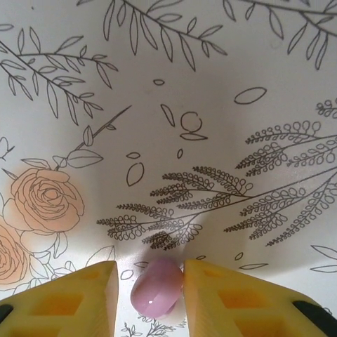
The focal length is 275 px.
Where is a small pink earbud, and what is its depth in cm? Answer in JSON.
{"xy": [156, 293], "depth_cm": 8.8}
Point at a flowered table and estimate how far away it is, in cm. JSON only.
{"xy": [216, 105], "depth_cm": 7.3}
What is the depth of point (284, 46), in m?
0.065
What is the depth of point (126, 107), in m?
0.077
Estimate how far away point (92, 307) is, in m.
0.063
